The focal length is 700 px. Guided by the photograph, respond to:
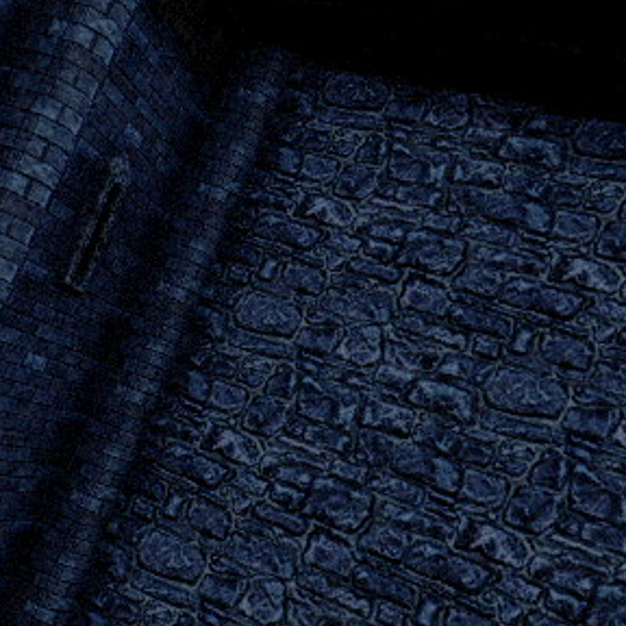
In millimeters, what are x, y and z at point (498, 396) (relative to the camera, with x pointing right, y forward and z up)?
(2294, 8439, -1044)

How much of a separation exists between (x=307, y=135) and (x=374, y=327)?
9.87ft

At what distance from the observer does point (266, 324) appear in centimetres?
945

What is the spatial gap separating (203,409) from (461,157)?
484 cm

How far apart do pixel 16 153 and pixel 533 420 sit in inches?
247

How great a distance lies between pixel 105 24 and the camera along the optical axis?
6.70 meters

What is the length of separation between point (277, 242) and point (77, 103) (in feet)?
12.1

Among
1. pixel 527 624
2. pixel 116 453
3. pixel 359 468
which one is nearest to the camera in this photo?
pixel 527 624

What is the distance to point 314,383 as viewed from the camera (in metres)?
9.06

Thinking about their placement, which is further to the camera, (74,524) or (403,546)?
(74,524)

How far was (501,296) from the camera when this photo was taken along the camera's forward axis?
28.8 feet

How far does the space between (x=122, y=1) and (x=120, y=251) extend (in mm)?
3310

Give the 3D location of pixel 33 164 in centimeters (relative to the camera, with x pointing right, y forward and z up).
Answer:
(-250, 642, 132)

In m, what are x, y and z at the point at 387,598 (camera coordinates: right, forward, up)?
(0.91, 8.12, -3.44)

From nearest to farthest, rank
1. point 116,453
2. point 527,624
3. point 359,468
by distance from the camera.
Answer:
point 527,624 → point 359,468 → point 116,453

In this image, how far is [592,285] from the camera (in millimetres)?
8520

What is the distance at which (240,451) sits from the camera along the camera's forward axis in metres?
9.06

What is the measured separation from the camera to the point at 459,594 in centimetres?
794

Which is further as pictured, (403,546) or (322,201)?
(322,201)

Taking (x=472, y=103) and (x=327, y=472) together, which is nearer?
(x=327, y=472)

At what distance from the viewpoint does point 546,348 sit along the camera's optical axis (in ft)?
27.7

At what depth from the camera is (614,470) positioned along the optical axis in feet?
25.9

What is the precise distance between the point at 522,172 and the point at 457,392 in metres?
3.01
